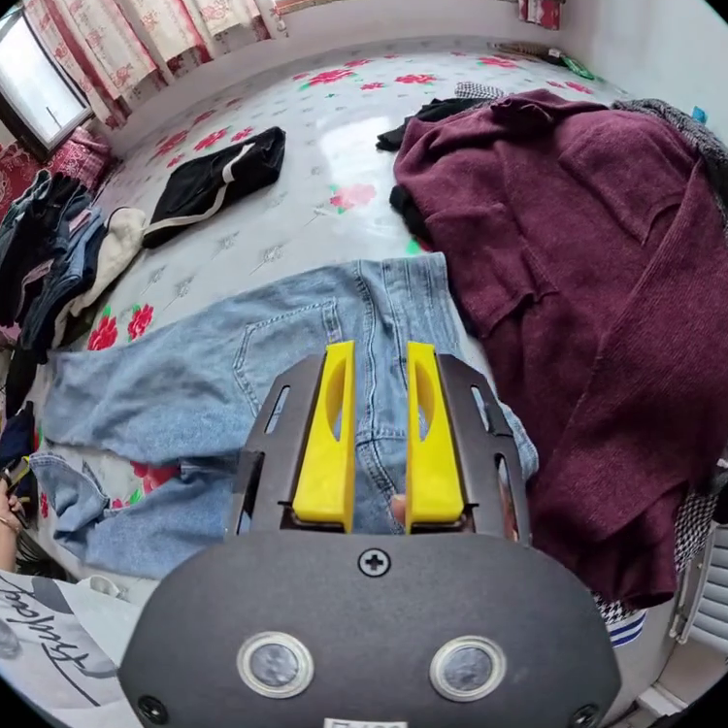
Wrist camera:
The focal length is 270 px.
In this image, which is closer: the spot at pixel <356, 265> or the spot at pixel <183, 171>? The spot at pixel <356, 265>
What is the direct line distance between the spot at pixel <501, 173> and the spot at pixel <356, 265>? 34.8cm
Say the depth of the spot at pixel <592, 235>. 30.5cm
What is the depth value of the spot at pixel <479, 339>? 38.4cm
